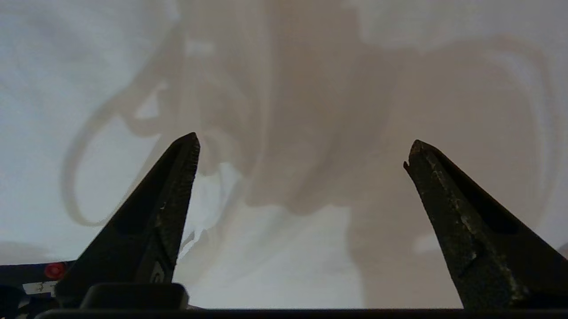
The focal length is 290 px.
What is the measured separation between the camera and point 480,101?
183 mm

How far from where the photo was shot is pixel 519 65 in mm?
180

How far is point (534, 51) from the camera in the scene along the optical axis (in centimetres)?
17.8

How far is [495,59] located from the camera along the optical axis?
0.576 ft
